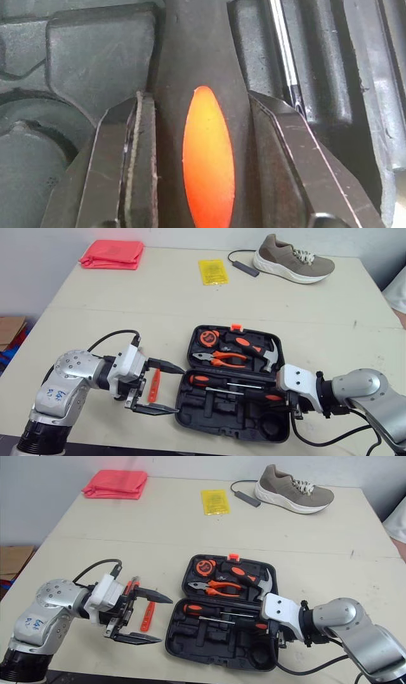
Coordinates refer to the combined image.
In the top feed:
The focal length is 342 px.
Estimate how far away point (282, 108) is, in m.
0.084
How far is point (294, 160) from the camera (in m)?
0.066
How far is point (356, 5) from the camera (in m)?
0.105
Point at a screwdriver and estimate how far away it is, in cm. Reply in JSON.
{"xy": [208, 147], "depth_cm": 7.4}
